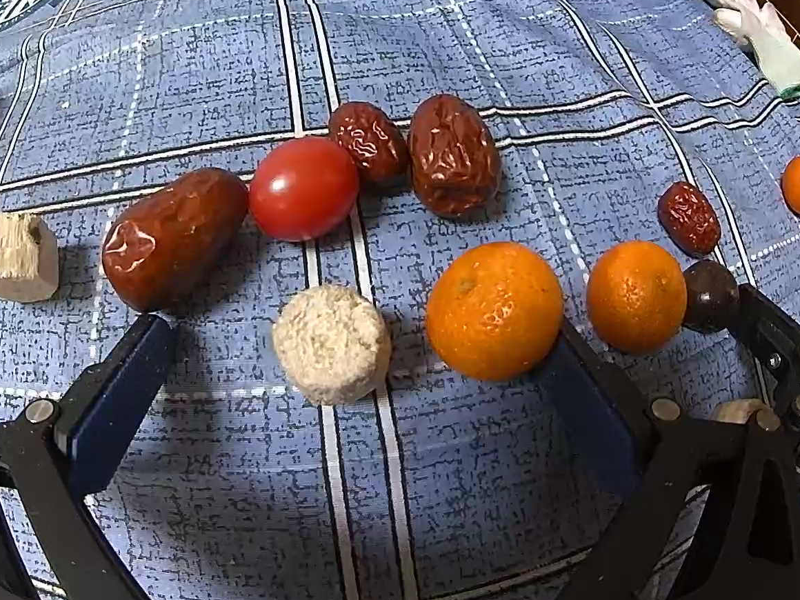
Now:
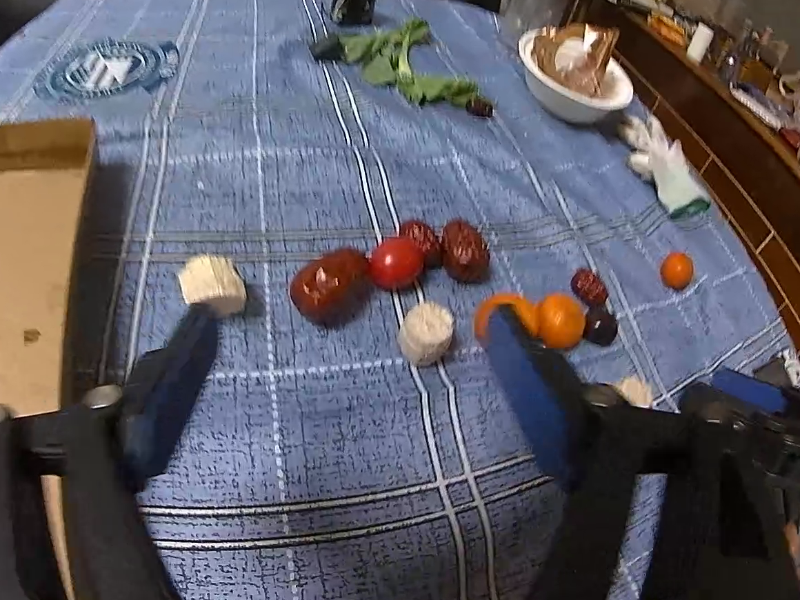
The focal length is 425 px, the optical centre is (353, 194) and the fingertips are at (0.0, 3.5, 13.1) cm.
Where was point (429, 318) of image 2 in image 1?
[322, 328]
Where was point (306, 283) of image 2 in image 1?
[119, 245]
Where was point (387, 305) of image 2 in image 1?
[292, 273]
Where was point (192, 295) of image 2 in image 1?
out of view
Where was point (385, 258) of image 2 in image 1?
[272, 184]
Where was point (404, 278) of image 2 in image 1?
[320, 218]
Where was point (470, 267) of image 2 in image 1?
[457, 190]
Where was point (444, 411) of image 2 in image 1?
[377, 493]
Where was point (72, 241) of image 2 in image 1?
out of view
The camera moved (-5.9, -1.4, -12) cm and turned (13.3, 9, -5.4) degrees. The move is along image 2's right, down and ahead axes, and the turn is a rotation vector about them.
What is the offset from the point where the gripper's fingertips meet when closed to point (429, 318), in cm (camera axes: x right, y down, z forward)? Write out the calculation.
Same point in image 1: (322, 328)
Lens distortion: small
Corrected for the turn = (322, 328) rotated by (-13.3, -9, 5.4) degrees = (226, 446)
Disparity in x = 226 - 429 = -203 px
Pixels from centre = 226 - 353 = -127 px
Depth = (focal length * move right - pixels from centre * move ahead) / disparity = (425 * (-5.9) - (-127) * (-12)) / (-203) = (-2507.5 - 1524) / (-203) = -4031.5 / (-203) = 19.9 cm
Right of the camera ≈ 3.7 cm
Down from the camera ≈ 6.0 cm
Offset = (right, down, depth) - fingertips = (3.7, 6.0, 19.9) - (0.0, 3.5, 13.1) = (3.7, 2.5, 6.8) cm
Would the fingertips close on that exact spot? no
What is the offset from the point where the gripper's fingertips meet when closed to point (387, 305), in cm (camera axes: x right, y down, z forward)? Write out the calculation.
Same point in image 1: (292, 273)
Lens distortion: small
Corrected for the turn = (292, 273) rotated by (-13.3, -9, 5.4) degrees = (201, 377)
Disparity in x = 201 - 387 = -186 px
Pixels from centre = 201 - 353 = -152 px
Depth = (focal length * move right - pixels from centre * move ahead) / disparity = (425 * (-5.9) - (-152) * (-12)) / (-186) = (-2507.5 - 1824) / (-186) = -4331.5 / (-186) = 23.3 cm
Right of the camera ≈ 1.9 cm
Down from the camera ≈ 6.3 cm
Offset = (right, down, depth) - fingertips = (1.9, 6.3, 23.3) - (0.0, 3.5, 13.1) = (1.9, 2.8, 10.2) cm
Would the fingertips close on that exact spot? no
